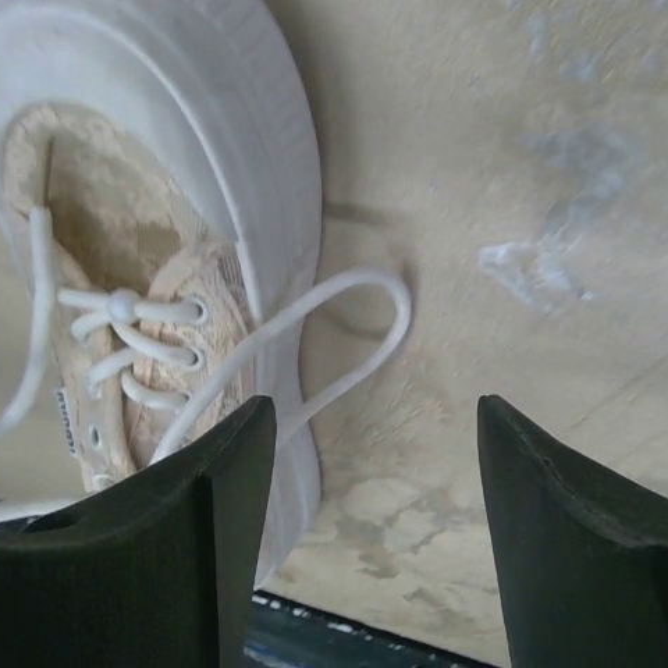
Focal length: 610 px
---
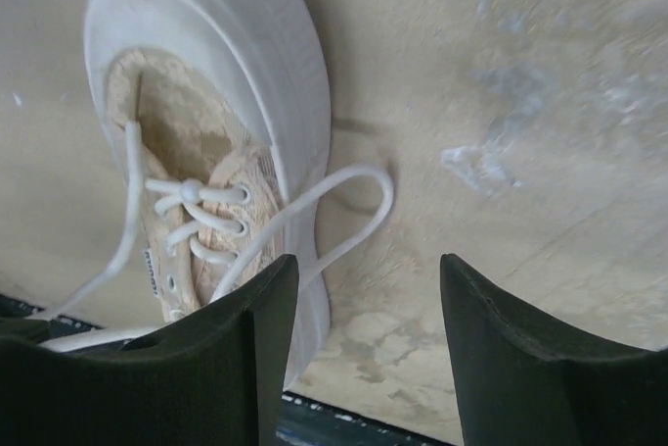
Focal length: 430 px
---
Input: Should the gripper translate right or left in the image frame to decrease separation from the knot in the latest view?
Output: Left
